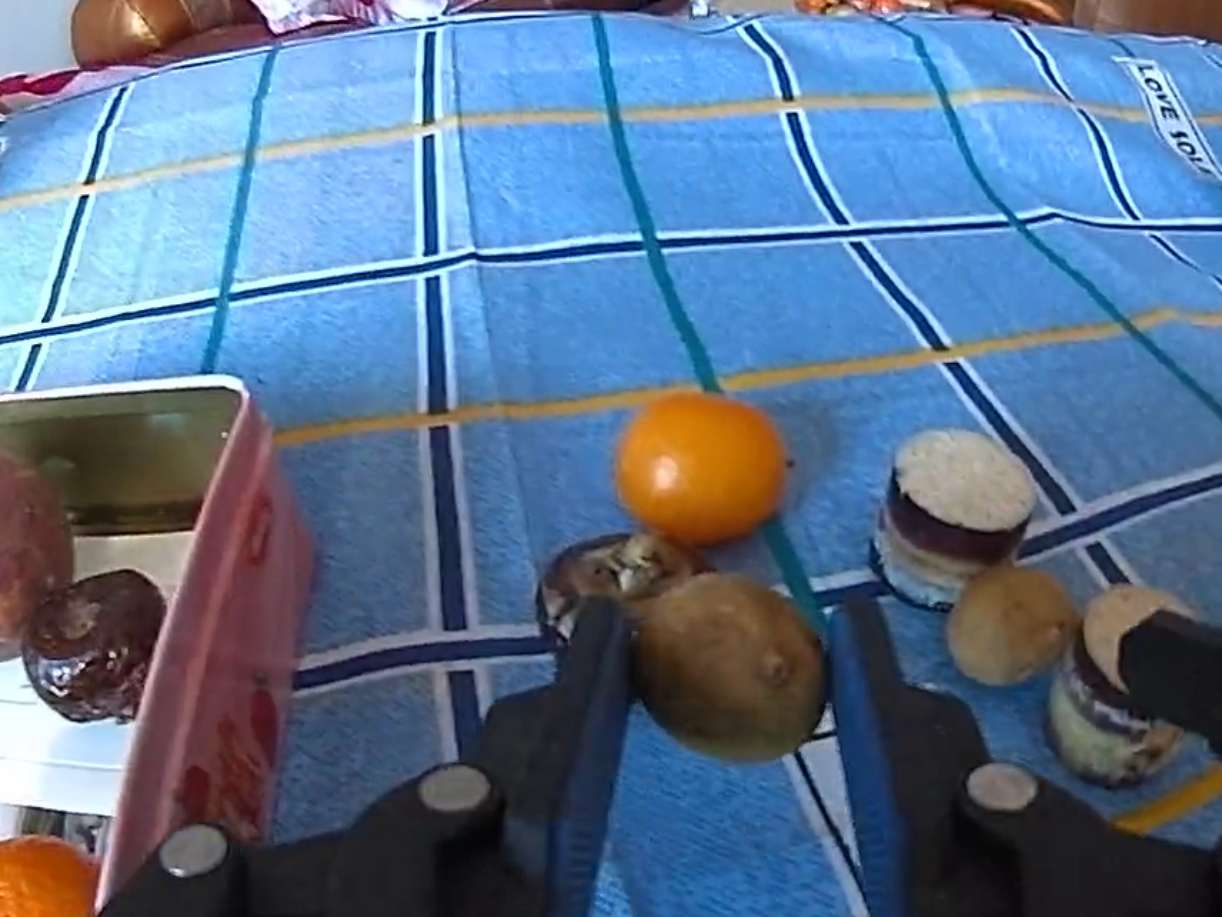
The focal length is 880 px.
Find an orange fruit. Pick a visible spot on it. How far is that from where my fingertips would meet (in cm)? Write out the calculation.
Where the fingertips would meet: pixel (726, 631), depth ≈ 13.1 cm
Orange fruit: pixel (700, 460), depth ≈ 19.2 cm
Forward = object depth - fingertip depth = 19.2 - 13.1 = 6.1 cm
Right of the fingertips ≈ -0.6 cm
Down from the fingertips ≈ -2.2 cm
Total distance = sqrt(forward^2 + right^2 + down^2) = sqrt(6.1^2 + (-0.6)^2 + (-2.2)^2) = 6.5 cm
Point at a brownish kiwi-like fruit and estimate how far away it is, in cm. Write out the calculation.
Location: (724, 653)
Opposite edges: (730, 574), (730, 760)
Apparent span = 760 - 574 = 186 px
Physical span ≈ 2.6 cm
Distance = focal length * physical span / apparent span = 880 * 2.6 / 186 = 12.3 cm
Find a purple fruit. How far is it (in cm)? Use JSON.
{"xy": [90, 640], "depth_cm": 13.6}
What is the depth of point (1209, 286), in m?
0.32
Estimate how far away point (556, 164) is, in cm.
32.4
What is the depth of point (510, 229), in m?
0.30
